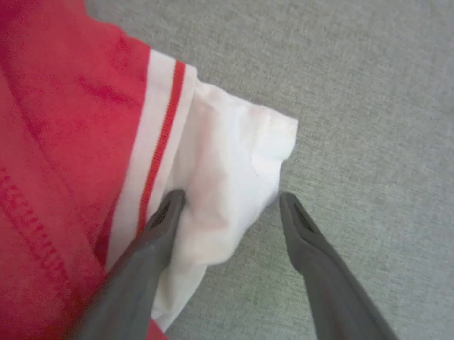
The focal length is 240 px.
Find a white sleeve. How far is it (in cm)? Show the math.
Position in the image: (238, 138)
Edge pixels: (191, 294), (248, 102)
Size in the image = √((248 - 191)² + (294 - 102)²) = 200 px
Physical size ≈ 8.0 cm
Depth = focal length × physical size / size in the image = 240 × 8.0 / 200 = 9.6 cm
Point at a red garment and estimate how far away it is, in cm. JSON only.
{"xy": [27, 87], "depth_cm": 7.4}
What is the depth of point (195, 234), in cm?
9.0
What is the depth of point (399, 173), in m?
0.11
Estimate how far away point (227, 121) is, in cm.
9.0
